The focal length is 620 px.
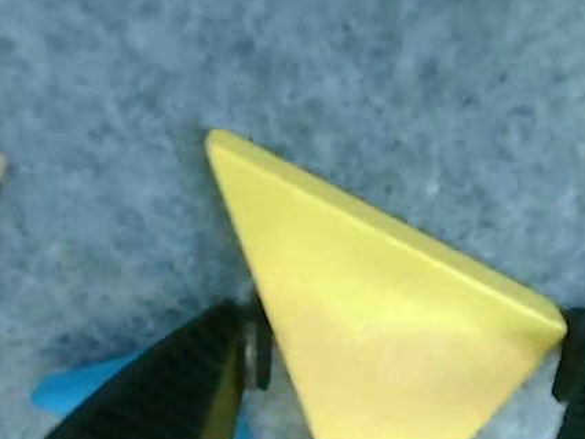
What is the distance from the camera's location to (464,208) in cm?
10.4

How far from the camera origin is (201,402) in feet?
0.305

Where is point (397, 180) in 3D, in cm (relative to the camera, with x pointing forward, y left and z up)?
(10.2, -1.7, 0.6)

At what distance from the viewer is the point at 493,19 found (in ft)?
0.293

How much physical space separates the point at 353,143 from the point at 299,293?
0.027 m

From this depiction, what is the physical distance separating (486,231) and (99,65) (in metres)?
0.069

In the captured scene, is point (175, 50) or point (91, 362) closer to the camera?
point (175, 50)

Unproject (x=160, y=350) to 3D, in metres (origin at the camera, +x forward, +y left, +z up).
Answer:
(0.099, 0.021, -0.020)

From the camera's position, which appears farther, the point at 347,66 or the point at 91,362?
the point at 91,362

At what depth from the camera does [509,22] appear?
0.089 meters

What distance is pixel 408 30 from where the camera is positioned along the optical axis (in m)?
0.091

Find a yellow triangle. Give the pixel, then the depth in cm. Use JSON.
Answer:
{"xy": [381, 322], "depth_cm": 10.6}

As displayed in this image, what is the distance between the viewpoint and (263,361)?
113mm

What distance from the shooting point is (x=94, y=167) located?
10.5 centimetres

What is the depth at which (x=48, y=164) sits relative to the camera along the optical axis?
10.5cm

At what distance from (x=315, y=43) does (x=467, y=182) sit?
34 mm

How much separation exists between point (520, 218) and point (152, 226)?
2.49 inches
